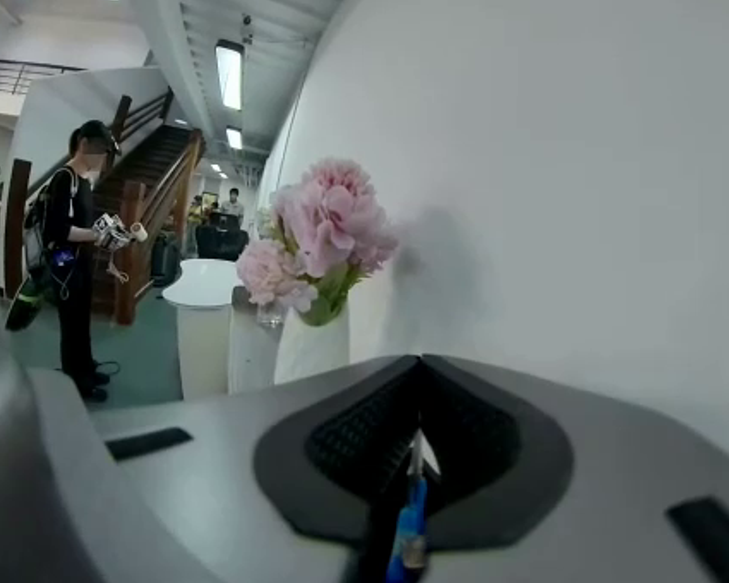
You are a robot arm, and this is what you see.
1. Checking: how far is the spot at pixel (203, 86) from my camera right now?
2247 mm.
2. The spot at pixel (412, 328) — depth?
273 mm.
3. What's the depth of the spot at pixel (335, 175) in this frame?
184 mm.
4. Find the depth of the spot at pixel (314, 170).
185 mm.
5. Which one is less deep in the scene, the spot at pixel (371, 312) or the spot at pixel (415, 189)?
The spot at pixel (415, 189).
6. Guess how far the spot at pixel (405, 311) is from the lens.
286 mm.
